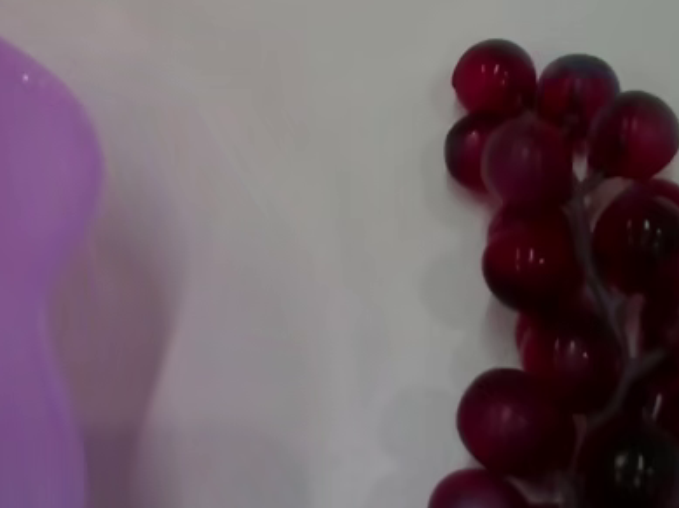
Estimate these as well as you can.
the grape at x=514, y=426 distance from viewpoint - 21.6 cm
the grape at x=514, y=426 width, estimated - 2.3 cm
